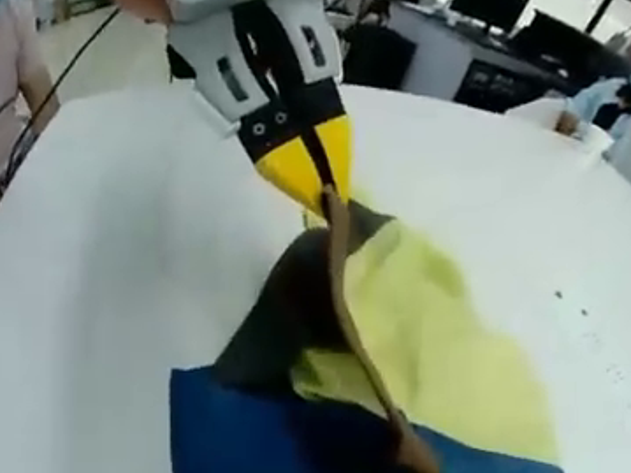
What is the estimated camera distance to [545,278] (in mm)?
327

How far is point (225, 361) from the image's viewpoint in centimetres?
22.0

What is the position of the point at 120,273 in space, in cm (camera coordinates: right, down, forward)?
(-15.6, 1.9, 26.4)

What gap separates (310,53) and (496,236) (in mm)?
285

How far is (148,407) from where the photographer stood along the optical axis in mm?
194

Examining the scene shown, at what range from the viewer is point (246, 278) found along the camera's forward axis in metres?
0.276

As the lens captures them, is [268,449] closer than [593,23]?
Yes

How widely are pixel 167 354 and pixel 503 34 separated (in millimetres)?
3035

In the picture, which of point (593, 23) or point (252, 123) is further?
point (593, 23)

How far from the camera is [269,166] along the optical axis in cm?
18.1

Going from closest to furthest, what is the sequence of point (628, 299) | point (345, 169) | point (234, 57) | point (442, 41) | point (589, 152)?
point (234, 57) < point (345, 169) < point (628, 299) < point (589, 152) < point (442, 41)

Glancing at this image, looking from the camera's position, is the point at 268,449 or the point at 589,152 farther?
the point at 589,152

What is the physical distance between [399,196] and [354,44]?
2629 millimetres

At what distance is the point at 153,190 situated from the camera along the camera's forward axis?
0.339 meters

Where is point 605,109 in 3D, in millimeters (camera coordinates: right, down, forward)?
(1342, -728, 1373)

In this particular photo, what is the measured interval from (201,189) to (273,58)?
0.603 feet

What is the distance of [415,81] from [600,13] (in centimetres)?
223.8

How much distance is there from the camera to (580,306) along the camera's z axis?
30.6 centimetres

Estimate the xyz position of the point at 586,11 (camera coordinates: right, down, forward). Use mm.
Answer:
(2312, -2448, 2486)

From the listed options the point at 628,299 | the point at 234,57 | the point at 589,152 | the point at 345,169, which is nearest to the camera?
the point at 234,57

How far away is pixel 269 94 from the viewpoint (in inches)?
7.07

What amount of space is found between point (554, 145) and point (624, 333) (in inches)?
20.98

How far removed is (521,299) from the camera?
0.299 metres
